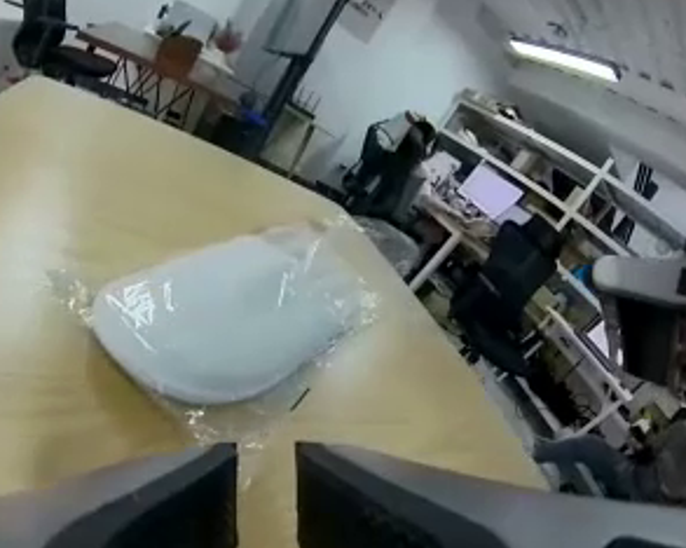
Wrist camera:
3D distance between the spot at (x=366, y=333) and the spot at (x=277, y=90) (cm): 194
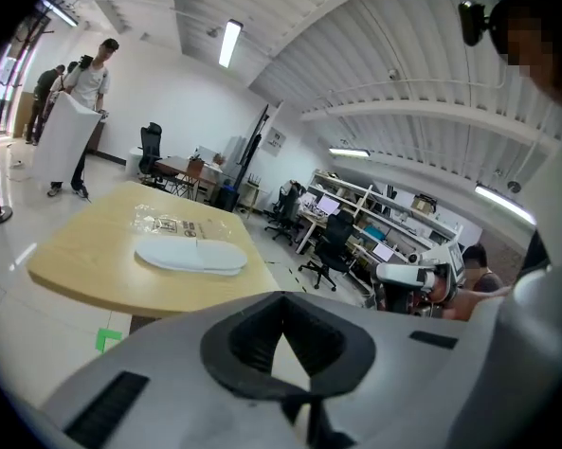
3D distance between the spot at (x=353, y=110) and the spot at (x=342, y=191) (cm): 229
